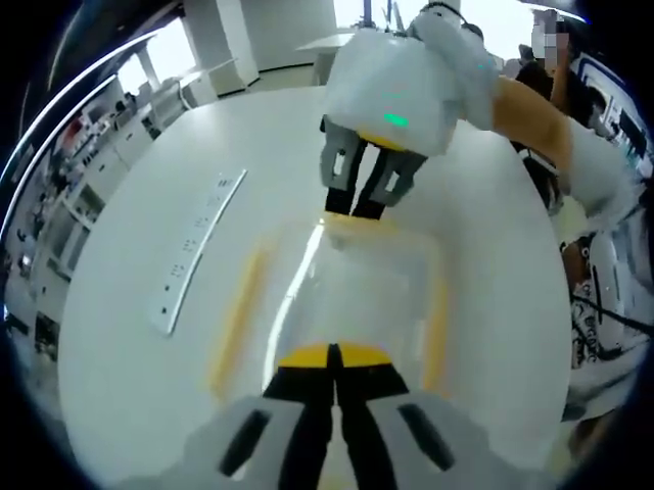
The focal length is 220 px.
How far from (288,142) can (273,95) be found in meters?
0.352

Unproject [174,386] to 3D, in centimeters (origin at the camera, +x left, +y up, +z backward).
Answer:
(19.7, -17.7, -17.0)

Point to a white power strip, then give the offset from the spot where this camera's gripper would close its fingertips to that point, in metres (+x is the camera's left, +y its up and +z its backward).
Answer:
[194, 249], offset (0.198, 0.044, -0.146)

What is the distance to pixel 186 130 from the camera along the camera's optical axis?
53.5 cm

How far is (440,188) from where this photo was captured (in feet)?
0.935

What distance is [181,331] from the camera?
0.686 ft

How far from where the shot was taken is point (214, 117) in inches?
21.06

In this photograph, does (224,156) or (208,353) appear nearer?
(208,353)

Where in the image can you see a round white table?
(133, 368)

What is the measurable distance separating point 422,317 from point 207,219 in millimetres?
323

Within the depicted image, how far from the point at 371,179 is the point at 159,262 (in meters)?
0.334

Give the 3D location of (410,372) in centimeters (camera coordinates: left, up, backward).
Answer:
(-7.6, -12.3, -17.3)

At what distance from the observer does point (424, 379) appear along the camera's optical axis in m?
0.166

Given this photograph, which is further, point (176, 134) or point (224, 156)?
point (176, 134)

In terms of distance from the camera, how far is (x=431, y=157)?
0.323m

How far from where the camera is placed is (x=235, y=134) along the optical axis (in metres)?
0.433

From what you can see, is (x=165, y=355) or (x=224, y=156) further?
(x=224, y=156)

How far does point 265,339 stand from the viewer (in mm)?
203

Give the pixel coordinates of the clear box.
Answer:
(342, 296)

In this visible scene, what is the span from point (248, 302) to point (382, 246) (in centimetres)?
16.7
